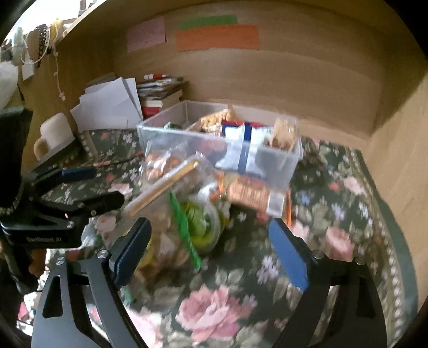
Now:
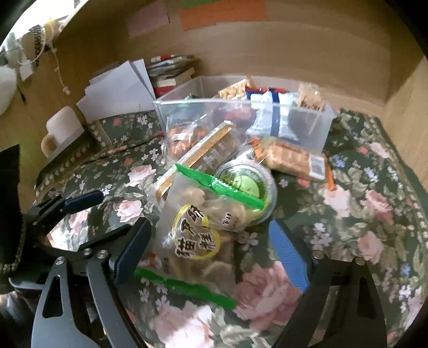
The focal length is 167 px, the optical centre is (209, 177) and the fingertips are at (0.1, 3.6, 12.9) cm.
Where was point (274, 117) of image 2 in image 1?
[242, 154]
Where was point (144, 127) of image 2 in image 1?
[128, 145]
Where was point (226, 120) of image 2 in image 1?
[199, 151]
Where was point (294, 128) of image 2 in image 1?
[263, 164]
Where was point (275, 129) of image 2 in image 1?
[242, 165]
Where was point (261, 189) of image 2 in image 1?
[209, 226]
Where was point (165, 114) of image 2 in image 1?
[146, 138]
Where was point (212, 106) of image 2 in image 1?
[187, 137]
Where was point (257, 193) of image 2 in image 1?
[206, 229]
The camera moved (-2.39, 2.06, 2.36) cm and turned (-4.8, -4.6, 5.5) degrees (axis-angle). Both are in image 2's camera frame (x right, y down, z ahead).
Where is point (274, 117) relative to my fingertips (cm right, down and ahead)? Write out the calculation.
Same point in image 1: (242, 154)
Lens distortion: too large to triangulate
Estimated depth ~ 18.0 cm
Right of the camera ~ 7.8 cm
Down from the camera ~ -7.3 cm
From the fingertips = (right, down, depth) - fingertips = (7.8, -7.3, 18.0) - (0.1, 3.6, 12.9) = (7.7, -10.9, 5.1) cm
Is that point where the fingertips would close? no
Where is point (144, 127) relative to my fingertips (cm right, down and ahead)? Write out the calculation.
Same point in image 1: (128, 145)
Lens distortion: too large to triangulate
Estimated depth ~ 30.8 cm
Right of the camera ~ -13.1 cm
Down from the camera ~ -10.3 cm
From the fingertips = (right, down, depth) - fingertips = (-13.1, -10.3, 30.8) - (0.1, 3.6, 12.9) = (-13.2, -13.9, 17.9) cm
Is that point where the fingertips would close? no
